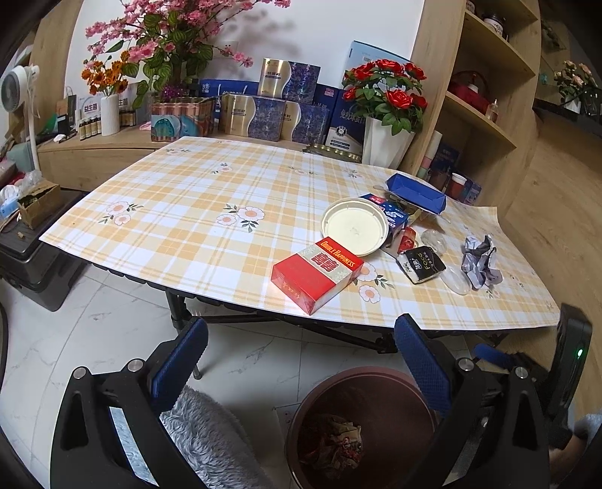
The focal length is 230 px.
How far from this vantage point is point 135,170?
36.9cm

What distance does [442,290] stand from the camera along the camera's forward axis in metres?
0.284

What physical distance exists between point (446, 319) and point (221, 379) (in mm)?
590

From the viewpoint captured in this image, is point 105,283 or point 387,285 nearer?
point 387,285

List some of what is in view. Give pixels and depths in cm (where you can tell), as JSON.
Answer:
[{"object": "dark red bin", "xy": [361, 425], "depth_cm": 41.5}, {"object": "fan", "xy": [17, 90]}, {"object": "checked table", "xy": [188, 196], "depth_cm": 32.9}, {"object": "cream lid", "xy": [354, 226], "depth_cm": 31.2}, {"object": "black case", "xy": [34, 263]}, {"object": "red cigarette box", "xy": [316, 277], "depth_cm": 22.1}]

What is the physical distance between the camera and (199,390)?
516mm

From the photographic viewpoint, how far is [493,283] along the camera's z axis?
30.3 centimetres

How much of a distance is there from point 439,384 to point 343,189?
45.3 centimetres

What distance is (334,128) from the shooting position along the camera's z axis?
85.2 centimetres

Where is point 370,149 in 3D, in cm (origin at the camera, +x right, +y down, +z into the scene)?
(23.6, -33.8, 69.8)

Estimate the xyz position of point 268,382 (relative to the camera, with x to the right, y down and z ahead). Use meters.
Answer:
(-0.088, 0.382, 0.586)

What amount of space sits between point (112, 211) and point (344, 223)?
348mm

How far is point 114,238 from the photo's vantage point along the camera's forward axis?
0.222m

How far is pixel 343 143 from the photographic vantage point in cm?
88.9

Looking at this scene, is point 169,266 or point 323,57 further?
point 323,57

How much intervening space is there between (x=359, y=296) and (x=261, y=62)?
40.94 inches

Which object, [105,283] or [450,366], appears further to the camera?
[105,283]

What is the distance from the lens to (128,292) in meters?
0.675
